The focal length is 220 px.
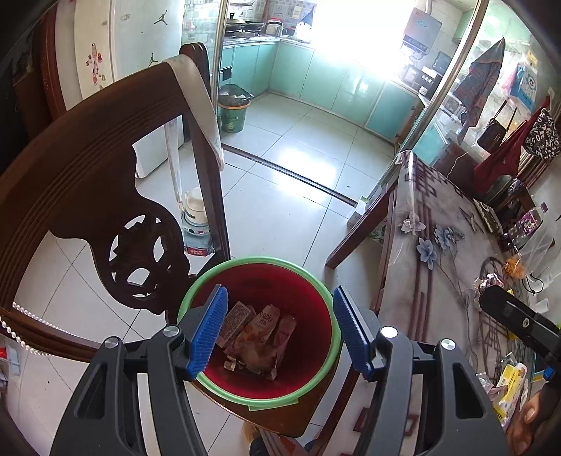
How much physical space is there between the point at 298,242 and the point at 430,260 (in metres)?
0.88

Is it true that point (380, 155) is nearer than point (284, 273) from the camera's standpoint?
No

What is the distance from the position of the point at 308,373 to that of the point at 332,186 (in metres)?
1.37

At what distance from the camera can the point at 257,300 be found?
1.543 feet

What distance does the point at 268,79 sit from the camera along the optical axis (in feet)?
6.91

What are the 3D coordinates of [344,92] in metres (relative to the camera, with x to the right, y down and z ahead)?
(0.710, -1.617, 1.954)

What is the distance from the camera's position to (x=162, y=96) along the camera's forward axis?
0.19 meters

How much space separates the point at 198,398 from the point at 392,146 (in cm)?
283.1

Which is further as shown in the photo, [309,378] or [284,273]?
[284,273]

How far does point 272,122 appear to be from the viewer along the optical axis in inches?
72.91

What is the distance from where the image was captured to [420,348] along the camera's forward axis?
6.8cm

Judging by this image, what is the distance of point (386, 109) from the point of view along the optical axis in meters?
1.85

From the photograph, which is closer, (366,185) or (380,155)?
(366,185)

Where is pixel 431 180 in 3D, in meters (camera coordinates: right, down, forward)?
(0.426, -0.157, 0.490)

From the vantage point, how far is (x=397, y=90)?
1.62 meters

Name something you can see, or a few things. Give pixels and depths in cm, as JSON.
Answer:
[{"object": "dark wooden chair seat", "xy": [281, 417], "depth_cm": 39.5}]

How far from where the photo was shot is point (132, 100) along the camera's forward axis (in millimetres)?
162

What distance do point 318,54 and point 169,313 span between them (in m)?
2.59
